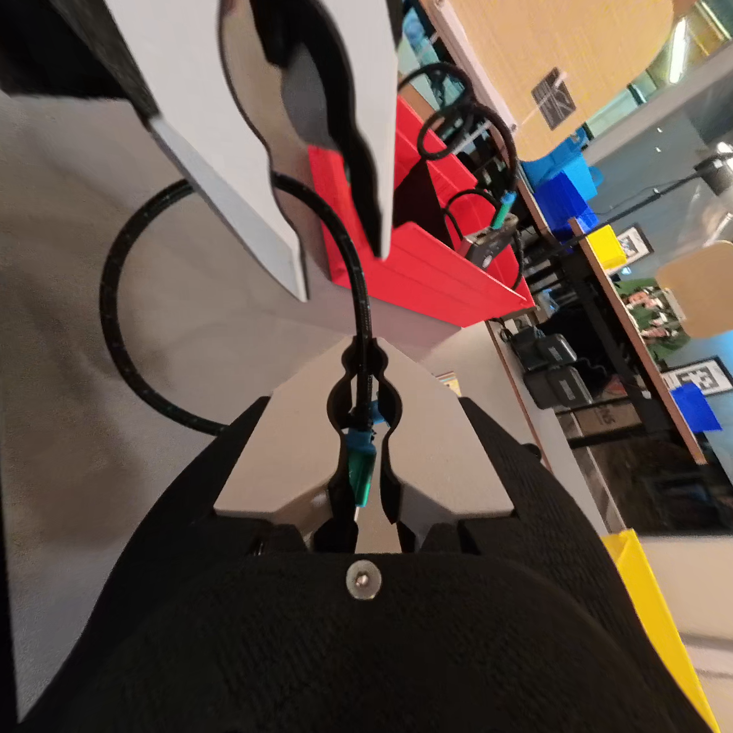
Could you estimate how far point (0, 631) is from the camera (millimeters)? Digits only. 108
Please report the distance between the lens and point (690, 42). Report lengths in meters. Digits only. 2.737
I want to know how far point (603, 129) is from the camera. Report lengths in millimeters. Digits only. 3241
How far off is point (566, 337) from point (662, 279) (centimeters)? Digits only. 49.5
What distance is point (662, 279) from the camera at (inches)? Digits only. 52.2
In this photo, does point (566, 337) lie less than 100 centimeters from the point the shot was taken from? No.
